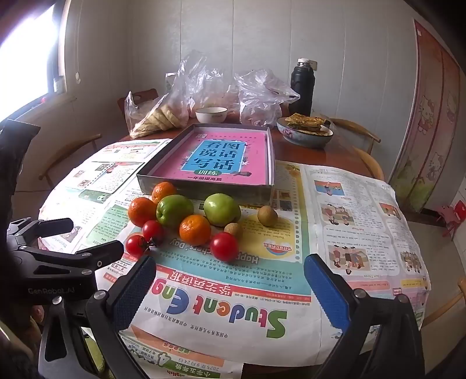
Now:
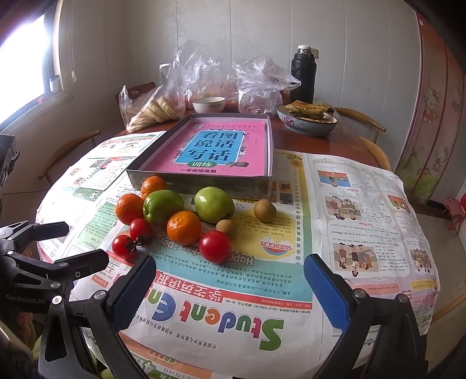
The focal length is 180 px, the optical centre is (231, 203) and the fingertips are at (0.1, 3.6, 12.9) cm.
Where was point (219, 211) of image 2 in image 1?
[228, 215]
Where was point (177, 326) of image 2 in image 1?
[190, 318]
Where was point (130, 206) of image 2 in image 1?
[143, 209]
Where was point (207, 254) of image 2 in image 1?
[217, 254]
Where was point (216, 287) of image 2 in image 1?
[226, 282]
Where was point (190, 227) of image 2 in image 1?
[201, 229]
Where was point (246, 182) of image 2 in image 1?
[249, 190]
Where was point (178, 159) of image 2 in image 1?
[185, 166]
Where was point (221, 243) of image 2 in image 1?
[230, 244]
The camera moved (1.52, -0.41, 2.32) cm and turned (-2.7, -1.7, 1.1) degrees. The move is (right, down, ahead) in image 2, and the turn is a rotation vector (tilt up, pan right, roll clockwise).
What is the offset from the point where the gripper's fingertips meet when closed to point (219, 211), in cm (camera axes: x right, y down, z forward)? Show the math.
Match in image 1: (228, 215)
Lens distortion: small
With the camera's turn undone = (228, 215) rotated by (2.7, 1.7, -1.1) degrees = (233, 207)
Disparity in x = 233 − 219 = 14 px
Pixels from centre = 233 − 231 = 2 px
Depth = (focal length × move right − pixels from centre × move ahead) / disparity = (180 × 1.52 − 2 × 2.32) / 14 = (273.6 − 4.64) / 14 = 268.96 / 14 = 19.2 cm
Right of the camera = (x − centre x) × depth / focal length = (219 − 231) × 19.2 / 180 = -1.3 cm
Down from the camera = (y − centre y) × depth / focal length = (211 − 203) × 19.2 / 180 = 0.9 cm
From the fingertips = (right, down, depth) − fingertips = (-1.3, 0.9, 19.2) − (0.1, 3.6, 12.9) = (-1.4, -2.7, 6.3) cm
Between the fingers? no
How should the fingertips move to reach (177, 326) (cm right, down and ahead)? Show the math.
Match in image 1: (190, 318)
Lens distortion: too large to triangulate
Depth ≈ 12.6 cm
Right of the camera ≈ -4.8 cm
Down from the camera ≈ 10.8 cm
From the fingertips = (right, down, depth) − fingertips = (-4.8, 10.8, 12.6) − (0.1, 3.6, 12.9) = (-4.9, 7.2, -0.3) cm
Between the fingers? no
